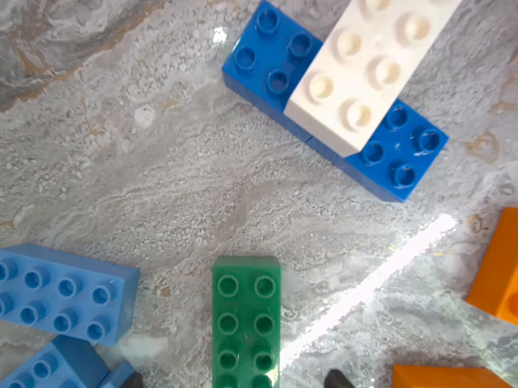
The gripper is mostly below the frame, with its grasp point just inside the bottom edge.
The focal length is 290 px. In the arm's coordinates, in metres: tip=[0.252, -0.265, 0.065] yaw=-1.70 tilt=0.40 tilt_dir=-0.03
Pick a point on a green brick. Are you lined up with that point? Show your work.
Green brick: at (246, 291)
Spot straight below the gripper: (239, 334)
Error right in the image ≈ 0.004 m
Error up in the image ≈ 0.020 m
Image right, in the arm's axes = (cos(yaw), sin(yaw)) = (cos(-1.70), sin(-1.70)) = (-0.129, -0.992)
Image up, in the arm's axes = (-sin(yaw), cos(yaw)) = (0.992, -0.129)
Move = error right × image right + error up × image up = 0.004 × (-0.129, -0.992) + 0.020 × (0.992, -0.129) = (0.019, -0.007) m
Goal = tip + move = (0.252, -0.265) + (0.019, -0.007) = (0.271, -0.272) m
Length of the move = √(0.019² + (-0.007)²) = 0.02025 m
Lined up (within 0.02 m)? 0.02025 ≥ 0.02, so no
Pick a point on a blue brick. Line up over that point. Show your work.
Blue brick: at (62, 293)
Spot straight below the gripper: (239, 334)
Error right in the image ≈ -0.080 m
Error up in the image ≈ 0.019 m
Image right, in the arm's axes = (cos(yaw), sin(yaw)) = (cos(-1.70), sin(-1.70)) = (-0.129, -0.992)
Image up, in the arm's axes = (-sin(yaw), cos(yaw)) = (0.992, -0.129)
Move = error right × image right + error up × image up = -0.080 × (-0.129, -0.992) + 0.019 × (0.992, -0.129) = (0.029, 0.077) m
Goal = tip + move = (0.252, -0.265) + (0.029, 0.077) = (0.281, -0.188) m
Length of the move = √(0.029² + 0.077²) = 0.082 m
Lined up to begin with (within 0.02 m)? 0.082 ≥ 0.02, so no
